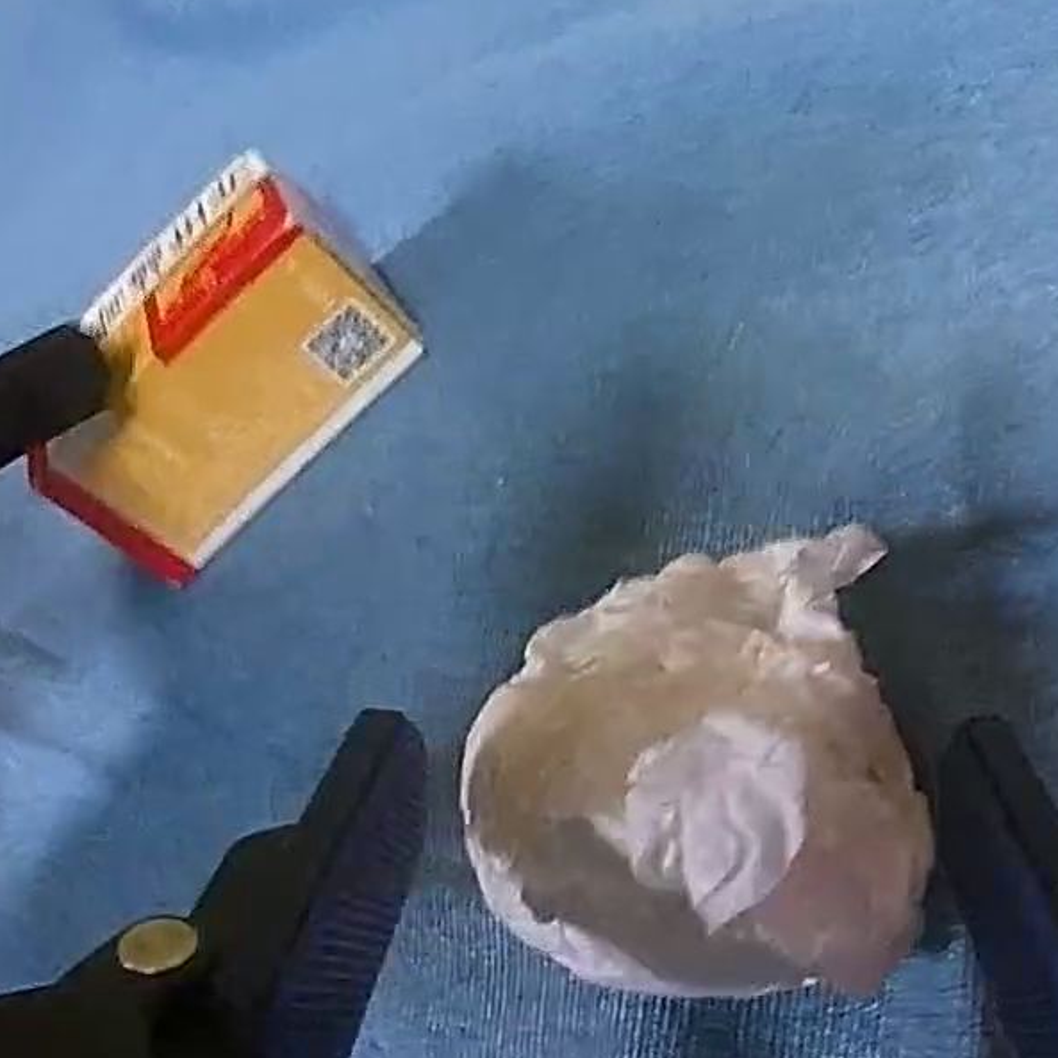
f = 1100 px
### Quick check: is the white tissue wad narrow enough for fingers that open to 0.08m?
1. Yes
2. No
1.

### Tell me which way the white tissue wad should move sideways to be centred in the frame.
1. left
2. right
1.

